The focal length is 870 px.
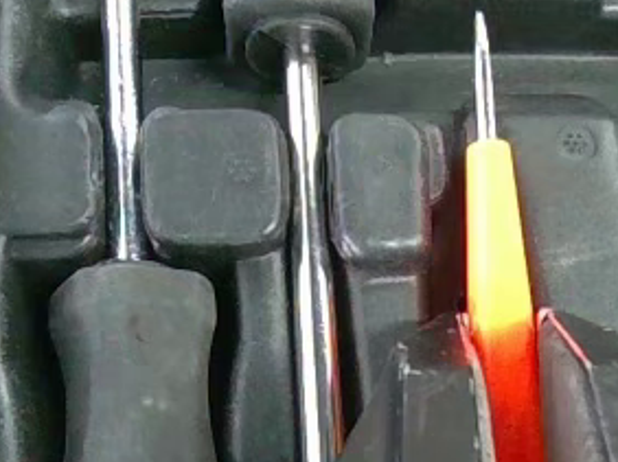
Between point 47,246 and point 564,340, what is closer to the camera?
point 564,340

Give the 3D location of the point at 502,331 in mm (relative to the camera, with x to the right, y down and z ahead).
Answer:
(23, 12, 100)

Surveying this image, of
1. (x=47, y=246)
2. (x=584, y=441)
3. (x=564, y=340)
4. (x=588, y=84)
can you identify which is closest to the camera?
(x=584, y=441)

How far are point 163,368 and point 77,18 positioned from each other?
58 millimetres

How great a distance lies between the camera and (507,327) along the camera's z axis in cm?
10.1

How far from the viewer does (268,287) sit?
11.5cm

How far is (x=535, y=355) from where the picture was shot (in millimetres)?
99

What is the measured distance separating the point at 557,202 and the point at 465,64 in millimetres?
39

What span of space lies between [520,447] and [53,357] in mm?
59

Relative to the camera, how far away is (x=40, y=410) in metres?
0.108

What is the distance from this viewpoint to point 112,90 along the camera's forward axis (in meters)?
0.127

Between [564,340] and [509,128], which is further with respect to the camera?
[509,128]

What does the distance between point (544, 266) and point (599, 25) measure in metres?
0.052

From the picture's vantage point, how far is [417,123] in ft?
0.399

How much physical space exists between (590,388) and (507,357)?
0.074 ft

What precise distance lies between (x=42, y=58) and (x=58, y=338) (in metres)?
0.042

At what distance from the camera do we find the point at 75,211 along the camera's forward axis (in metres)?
0.115

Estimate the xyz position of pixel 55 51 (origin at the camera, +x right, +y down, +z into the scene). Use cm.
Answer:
(-3.6, -2.6, 13.3)

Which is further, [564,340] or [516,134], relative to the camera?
[516,134]

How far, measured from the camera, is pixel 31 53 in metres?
0.127

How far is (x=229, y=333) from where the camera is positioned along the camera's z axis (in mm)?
114

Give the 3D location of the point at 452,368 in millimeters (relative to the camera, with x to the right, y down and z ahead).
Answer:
(15, 14, 86)

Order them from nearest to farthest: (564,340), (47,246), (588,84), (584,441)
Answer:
(584,441), (564,340), (47,246), (588,84)
